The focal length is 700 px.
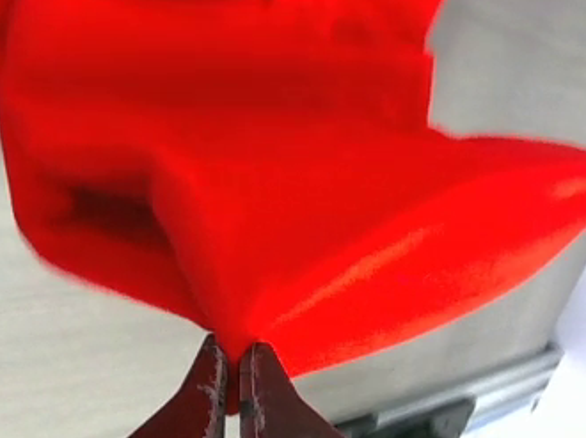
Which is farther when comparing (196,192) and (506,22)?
(506,22)

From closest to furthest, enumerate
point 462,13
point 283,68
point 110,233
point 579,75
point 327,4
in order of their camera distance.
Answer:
point 110,233 → point 283,68 → point 327,4 → point 462,13 → point 579,75

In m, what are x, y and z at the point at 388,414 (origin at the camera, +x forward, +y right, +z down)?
(0.557, 0.076, 0.157)

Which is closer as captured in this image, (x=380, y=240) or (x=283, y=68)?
(x=380, y=240)

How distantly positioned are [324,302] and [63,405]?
0.631 feet

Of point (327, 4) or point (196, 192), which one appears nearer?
point (196, 192)

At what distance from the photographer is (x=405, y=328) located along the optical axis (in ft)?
0.64

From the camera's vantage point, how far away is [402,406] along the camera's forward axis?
571 millimetres

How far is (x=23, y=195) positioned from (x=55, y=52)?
47mm

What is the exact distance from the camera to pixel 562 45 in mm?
485

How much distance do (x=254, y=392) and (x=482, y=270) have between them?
12.8 cm

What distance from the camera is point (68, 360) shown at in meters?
0.30

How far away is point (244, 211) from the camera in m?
0.17

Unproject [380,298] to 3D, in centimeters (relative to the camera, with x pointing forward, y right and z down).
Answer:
(18.2, 2.3, 2.1)

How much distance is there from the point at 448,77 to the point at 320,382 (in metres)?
0.21

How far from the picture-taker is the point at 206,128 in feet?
0.76

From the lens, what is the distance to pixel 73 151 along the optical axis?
8.06 inches

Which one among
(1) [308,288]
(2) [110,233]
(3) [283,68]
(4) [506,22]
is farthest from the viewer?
(4) [506,22]

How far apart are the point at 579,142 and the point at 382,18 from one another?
1.050 feet

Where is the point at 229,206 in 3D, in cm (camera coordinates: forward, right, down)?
(17.4, -1.6, -0.3)

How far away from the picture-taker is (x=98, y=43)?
0.23 metres

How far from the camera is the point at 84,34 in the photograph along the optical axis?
22.2 centimetres

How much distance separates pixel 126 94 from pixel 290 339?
0.382 ft
